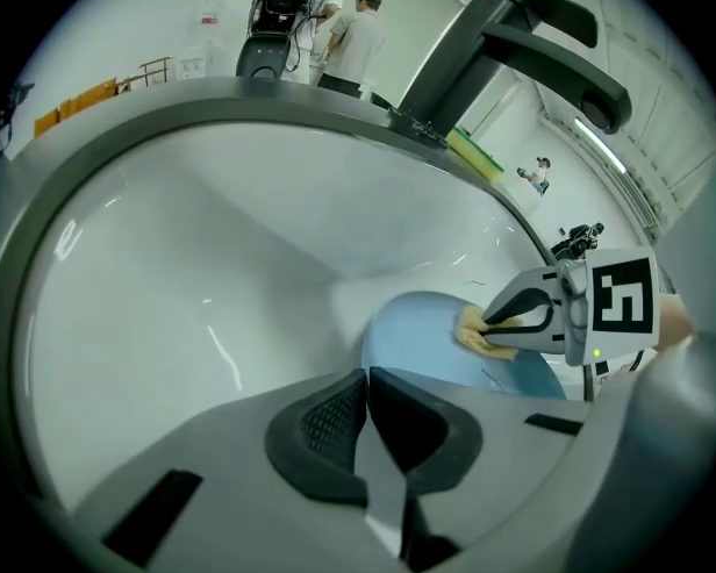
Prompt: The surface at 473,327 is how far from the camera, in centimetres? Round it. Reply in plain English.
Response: The camera is separated from the surface at 473,327 by 19 centimetres.

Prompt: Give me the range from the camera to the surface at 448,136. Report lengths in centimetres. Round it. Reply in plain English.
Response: In this image, the depth of the surface at 448,136 is roughly 16 centimetres.

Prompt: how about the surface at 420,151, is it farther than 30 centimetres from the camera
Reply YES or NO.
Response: NO

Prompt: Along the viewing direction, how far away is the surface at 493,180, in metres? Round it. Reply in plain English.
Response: The camera sees the surface at 493,180 at a depth of 0.17 metres.

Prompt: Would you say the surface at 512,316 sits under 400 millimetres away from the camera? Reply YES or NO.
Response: YES

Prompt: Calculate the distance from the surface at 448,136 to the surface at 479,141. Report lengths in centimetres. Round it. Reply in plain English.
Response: Between the surface at 448,136 and the surface at 479,141, the distance is 412 centimetres.

